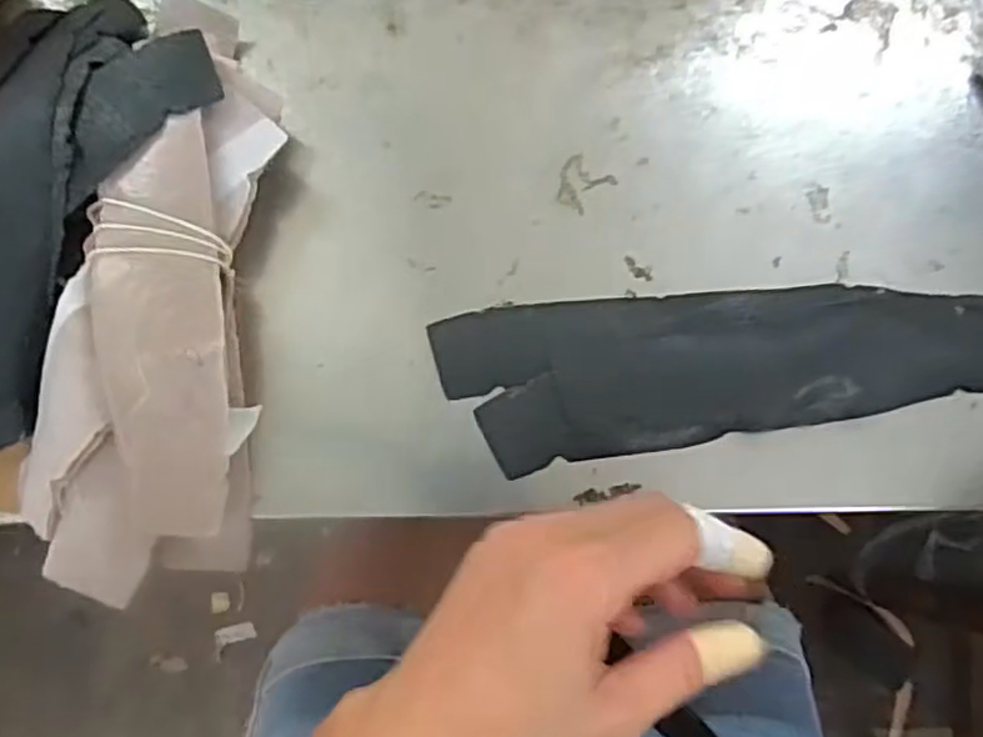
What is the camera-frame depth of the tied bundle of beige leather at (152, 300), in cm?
30.6
